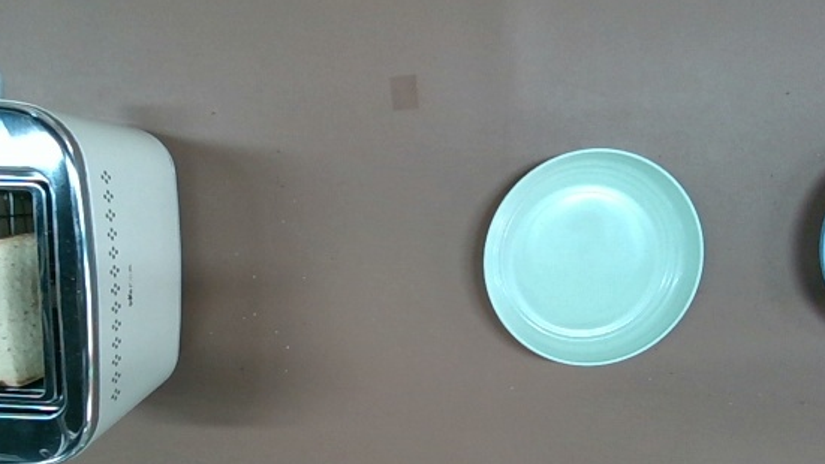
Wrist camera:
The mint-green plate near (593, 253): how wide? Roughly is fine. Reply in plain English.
The breadth of the mint-green plate near (593, 253) is about 20 cm.

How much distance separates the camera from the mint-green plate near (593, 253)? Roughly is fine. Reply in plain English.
The mint-green plate near (593, 253) lies at roughly 54 cm from the camera.

